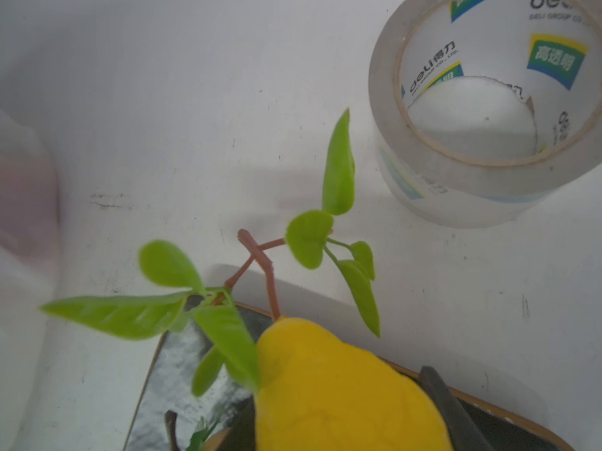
1. Give me the depth of the yellow lemon at (348, 397). Tell me briefly.
The camera is 2.7 inches from the yellow lemon at (348, 397).
2. Along the viewing direction, how far away is the surface at (146, 389)? Tell me briefly.
Roughly 6.4 inches.
3. How far off is the surface at (313, 72) from the yellow lemon at (348, 397)? Tell me briefly.
Roughly 7.2 inches in a straight line.
4. camera to the surface at (510, 242) distance pls
Tell me briefly.
About 5.1 inches from the camera.
5. Seen from the camera, which is farther off, the surface at (313, 72) or the surface at (196, 425)? Tell me briefly.
That would be the surface at (313, 72).
6. Check which of the surface at (113, 443) and the surface at (568, 301) is farther from the camera. Tell me briefly.
That would be the surface at (113, 443).
7. Taking 4 inches as the threshold, is the surface at (328, 292) beyond it from the camera?
yep
